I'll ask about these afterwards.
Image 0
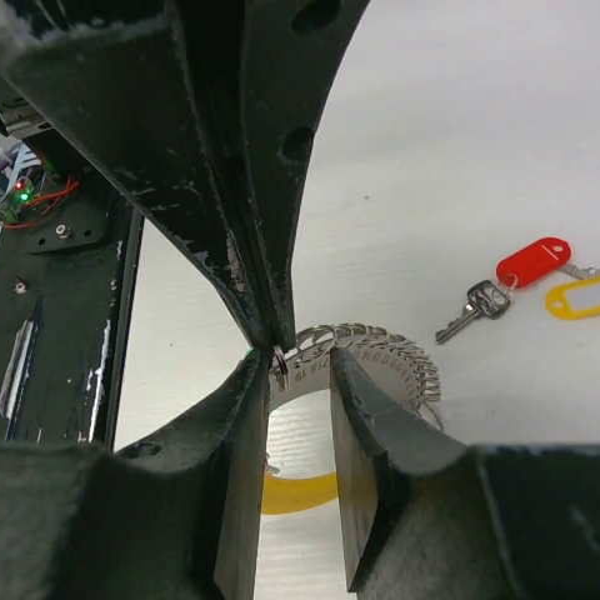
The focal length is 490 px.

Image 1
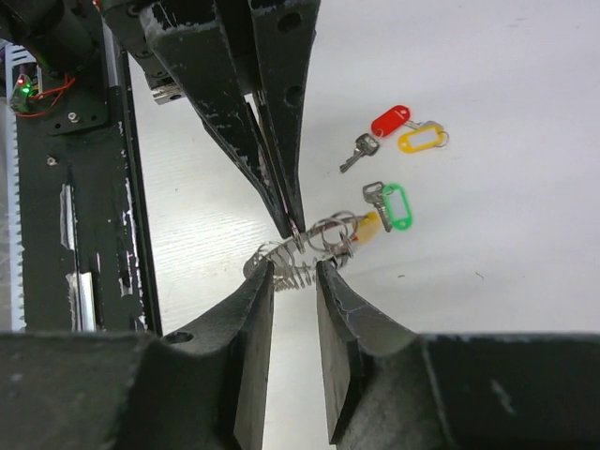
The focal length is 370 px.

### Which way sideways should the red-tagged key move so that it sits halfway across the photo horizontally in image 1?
left

